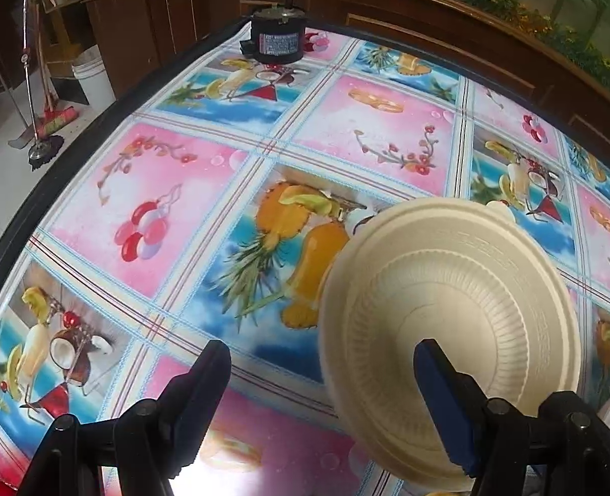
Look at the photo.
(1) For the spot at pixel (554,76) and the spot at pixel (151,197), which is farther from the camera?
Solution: the spot at pixel (554,76)
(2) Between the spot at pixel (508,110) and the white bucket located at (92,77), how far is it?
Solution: 178.3 cm
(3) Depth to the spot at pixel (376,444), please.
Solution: 9.8 cm
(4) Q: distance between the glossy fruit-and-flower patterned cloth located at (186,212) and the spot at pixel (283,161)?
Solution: 7.8 cm
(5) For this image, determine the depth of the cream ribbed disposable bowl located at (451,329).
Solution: 16.5 cm
